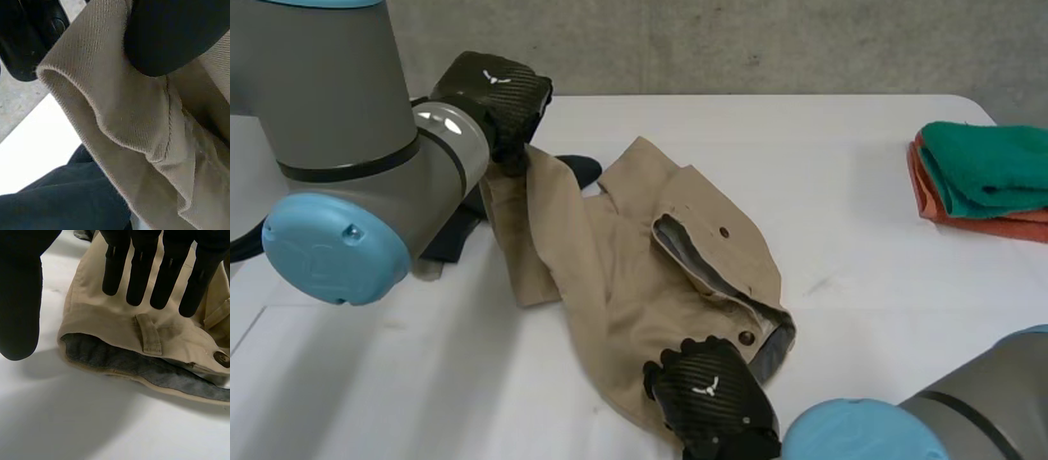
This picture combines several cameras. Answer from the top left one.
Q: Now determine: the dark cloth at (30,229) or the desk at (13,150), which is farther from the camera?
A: the desk
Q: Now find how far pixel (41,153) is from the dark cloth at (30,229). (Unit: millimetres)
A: 218 millimetres
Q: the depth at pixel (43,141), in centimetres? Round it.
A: 55 centimetres
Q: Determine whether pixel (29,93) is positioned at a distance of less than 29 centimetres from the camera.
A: no
